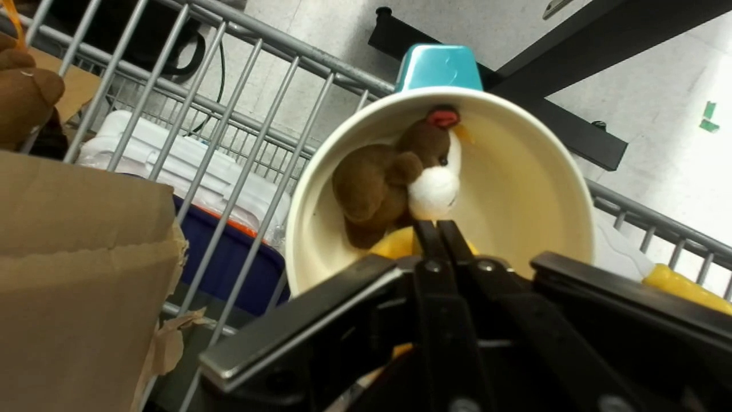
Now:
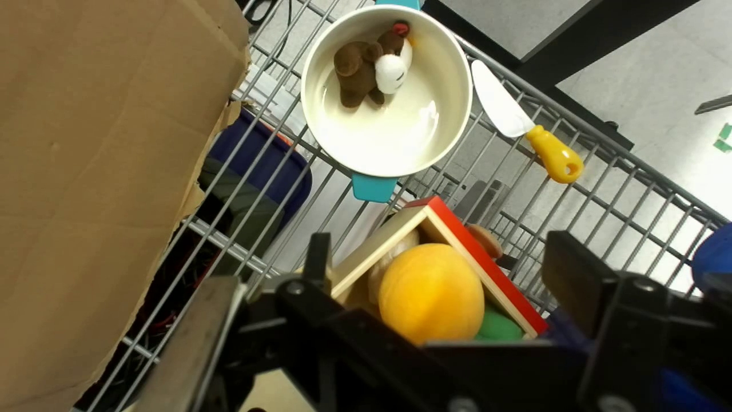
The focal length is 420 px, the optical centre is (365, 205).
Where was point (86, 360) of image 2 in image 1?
out of view
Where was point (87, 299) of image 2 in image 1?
out of view
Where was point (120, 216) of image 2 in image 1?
out of view
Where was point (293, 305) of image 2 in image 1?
on the gripper
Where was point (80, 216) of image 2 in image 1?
out of view
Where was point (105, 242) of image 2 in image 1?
out of view
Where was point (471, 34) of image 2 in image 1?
hidden
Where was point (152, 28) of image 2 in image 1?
out of view
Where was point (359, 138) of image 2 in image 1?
hidden
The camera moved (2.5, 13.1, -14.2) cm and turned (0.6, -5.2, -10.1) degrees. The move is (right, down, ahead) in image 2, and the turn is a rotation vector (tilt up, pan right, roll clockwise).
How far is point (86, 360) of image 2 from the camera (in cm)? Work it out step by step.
In image 1: out of view, so can't triangulate
Estimated depth ~ 33.2 cm
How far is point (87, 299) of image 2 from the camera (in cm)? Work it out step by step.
In image 1: out of view, so can't triangulate
Estimated depth ~ 30.3 cm
